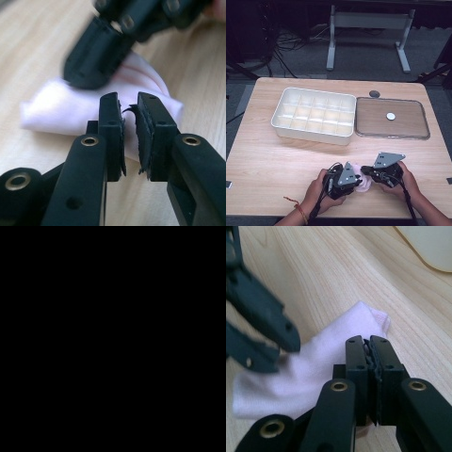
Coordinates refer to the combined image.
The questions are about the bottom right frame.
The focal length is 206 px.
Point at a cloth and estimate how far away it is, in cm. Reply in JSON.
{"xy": [305, 367], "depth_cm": 10.3}
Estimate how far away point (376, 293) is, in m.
0.163
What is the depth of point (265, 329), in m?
0.091
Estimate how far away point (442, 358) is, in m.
0.137
